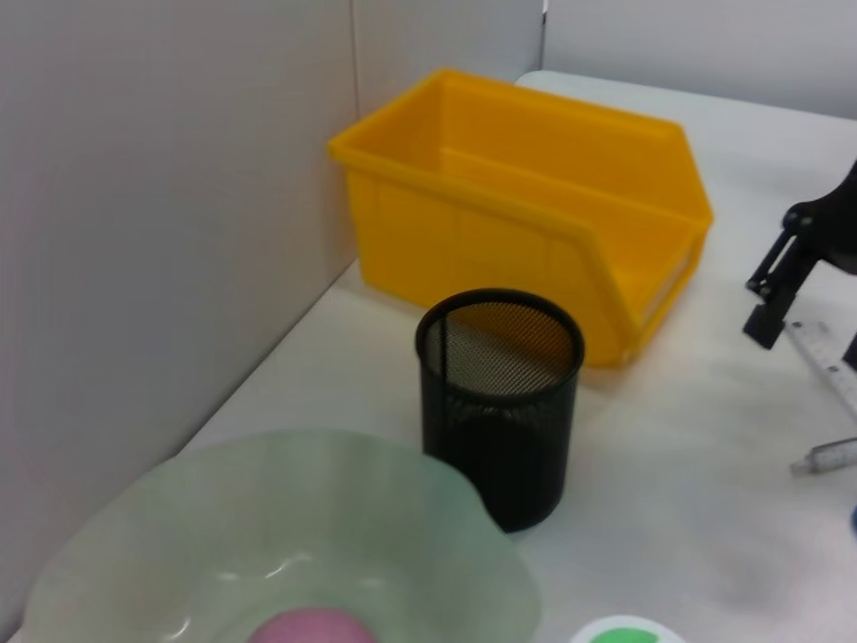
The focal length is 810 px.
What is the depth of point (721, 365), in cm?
53.3
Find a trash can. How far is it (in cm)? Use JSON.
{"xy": [509, 215], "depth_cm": 47.3}
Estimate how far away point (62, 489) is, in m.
0.410
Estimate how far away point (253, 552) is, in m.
0.416
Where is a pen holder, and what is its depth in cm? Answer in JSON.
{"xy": [500, 402], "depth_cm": 37.0}
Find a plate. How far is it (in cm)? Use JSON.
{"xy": [335, 509], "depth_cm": 41.5}
